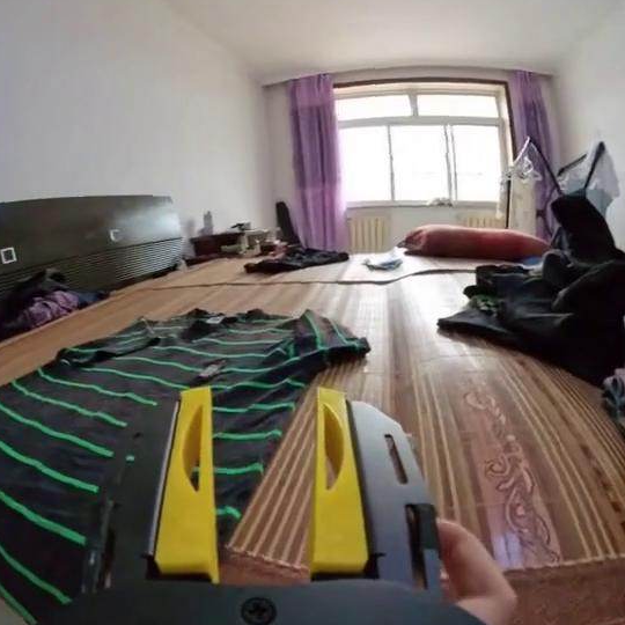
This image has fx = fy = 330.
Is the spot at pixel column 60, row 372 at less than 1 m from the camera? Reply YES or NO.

YES

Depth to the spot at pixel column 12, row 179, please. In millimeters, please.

That's 1454 mm.

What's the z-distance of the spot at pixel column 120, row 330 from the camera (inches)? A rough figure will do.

It's 39 in away.

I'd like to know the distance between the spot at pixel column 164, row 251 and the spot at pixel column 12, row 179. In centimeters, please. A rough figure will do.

Just about 155 cm.

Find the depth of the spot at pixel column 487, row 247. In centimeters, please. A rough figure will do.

That's 183 cm.

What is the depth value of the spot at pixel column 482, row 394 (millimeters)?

The camera is 465 mm from the spot at pixel column 482, row 394.

